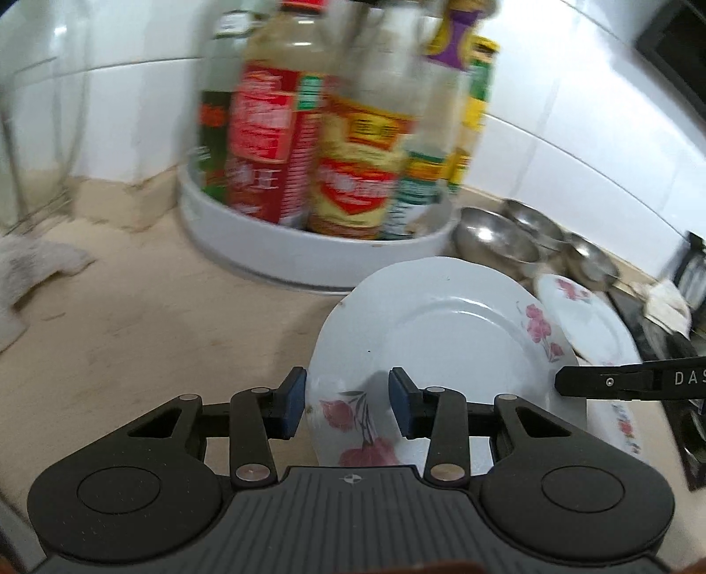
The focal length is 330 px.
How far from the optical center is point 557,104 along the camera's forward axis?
369 mm

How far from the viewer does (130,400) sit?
0.16 m

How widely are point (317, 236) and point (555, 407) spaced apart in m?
0.19

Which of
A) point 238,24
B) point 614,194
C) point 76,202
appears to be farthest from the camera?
point 614,194

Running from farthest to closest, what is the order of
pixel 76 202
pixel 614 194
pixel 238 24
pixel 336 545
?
1. pixel 614 194
2. pixel 76 202
3. pixel 238 24
4. pixel 336 545

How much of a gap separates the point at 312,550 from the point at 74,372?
210mm

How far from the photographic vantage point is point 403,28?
0.501 feet

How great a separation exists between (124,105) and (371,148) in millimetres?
240

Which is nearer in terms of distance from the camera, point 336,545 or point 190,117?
point 336,545

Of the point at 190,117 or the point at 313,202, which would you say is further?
the point at 190,117

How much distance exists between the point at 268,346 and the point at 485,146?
435 millimetres

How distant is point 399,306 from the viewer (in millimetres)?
180

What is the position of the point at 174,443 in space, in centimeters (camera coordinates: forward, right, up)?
(6.5, -4.2, -3.4)

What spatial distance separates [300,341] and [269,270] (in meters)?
0.06

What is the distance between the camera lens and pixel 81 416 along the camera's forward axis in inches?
5.43

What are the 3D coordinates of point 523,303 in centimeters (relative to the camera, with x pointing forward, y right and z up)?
(19.3, 11.1, -0.4)

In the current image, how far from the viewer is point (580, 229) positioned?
48.7cm

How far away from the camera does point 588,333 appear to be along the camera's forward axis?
0.32 meters

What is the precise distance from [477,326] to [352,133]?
0.466ft

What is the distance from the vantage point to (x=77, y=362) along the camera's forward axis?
162 mm

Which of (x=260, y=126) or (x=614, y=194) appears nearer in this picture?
(x=260, y=126)

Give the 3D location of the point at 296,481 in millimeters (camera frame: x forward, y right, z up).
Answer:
(57, -11, -36)

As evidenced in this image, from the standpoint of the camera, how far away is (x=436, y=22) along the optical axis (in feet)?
0.61
